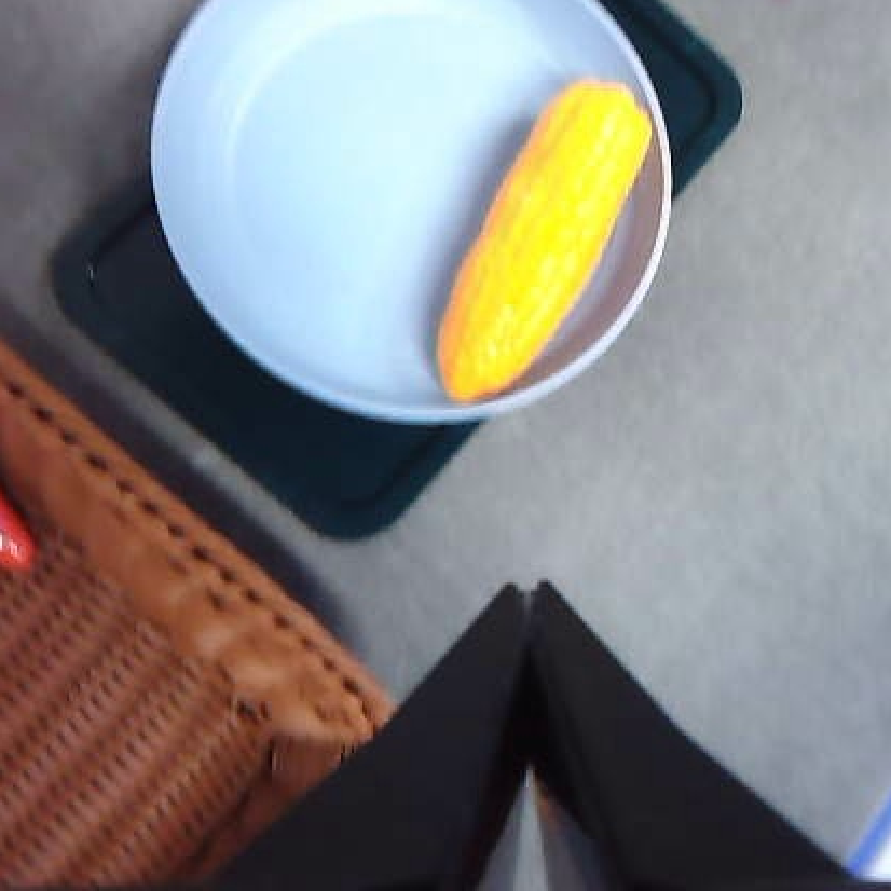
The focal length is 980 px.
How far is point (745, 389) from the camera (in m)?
0.428
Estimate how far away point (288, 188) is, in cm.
40.4
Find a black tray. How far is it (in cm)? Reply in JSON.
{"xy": [348, 471], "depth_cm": 38.7}
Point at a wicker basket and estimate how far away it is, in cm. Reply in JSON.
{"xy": [93, 719], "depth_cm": 35.2}
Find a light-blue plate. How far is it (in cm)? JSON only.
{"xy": [352, 91], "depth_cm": 41.7}
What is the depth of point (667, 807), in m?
0.074
